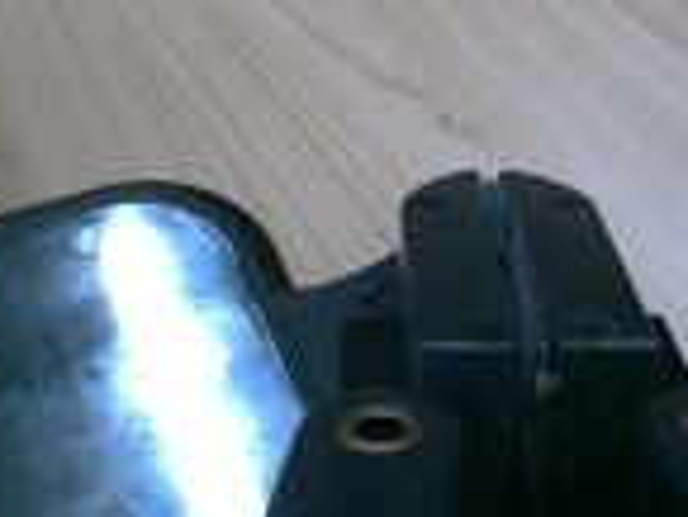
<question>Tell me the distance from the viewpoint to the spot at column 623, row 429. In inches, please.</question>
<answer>3</answer>
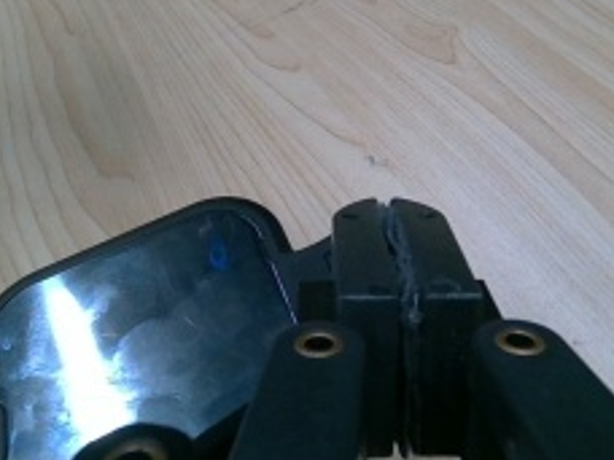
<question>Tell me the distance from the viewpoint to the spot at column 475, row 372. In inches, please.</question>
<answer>3</answer>
